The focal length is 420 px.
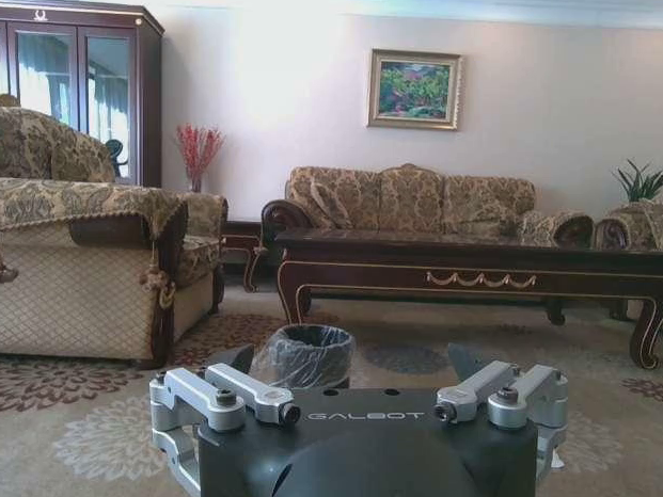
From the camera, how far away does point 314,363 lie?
3.636 feet

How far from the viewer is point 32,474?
935 millimetres

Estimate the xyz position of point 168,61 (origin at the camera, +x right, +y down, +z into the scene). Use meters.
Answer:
(-1.408, -1.615, 3.631)

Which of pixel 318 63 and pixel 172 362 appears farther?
pixel 318 63

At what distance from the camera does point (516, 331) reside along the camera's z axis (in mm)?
2310

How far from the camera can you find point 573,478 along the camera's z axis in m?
1.008

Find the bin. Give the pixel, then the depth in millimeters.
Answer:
(304, 356), 1108 millimeters

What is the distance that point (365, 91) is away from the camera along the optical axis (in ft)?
12.105

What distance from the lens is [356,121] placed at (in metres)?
3.712

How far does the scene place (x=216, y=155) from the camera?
12.162 feet

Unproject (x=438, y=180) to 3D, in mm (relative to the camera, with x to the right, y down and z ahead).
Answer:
(892, -566, 3531)

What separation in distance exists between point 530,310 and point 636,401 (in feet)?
4.521

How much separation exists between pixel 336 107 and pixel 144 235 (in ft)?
8.852

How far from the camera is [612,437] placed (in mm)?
1205

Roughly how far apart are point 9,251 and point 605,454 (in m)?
1.971

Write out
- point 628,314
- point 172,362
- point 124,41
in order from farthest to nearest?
point 124,41 → point 628,314 → point 172,362

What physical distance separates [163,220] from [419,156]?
2778 mm

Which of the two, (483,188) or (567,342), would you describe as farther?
(483,188)
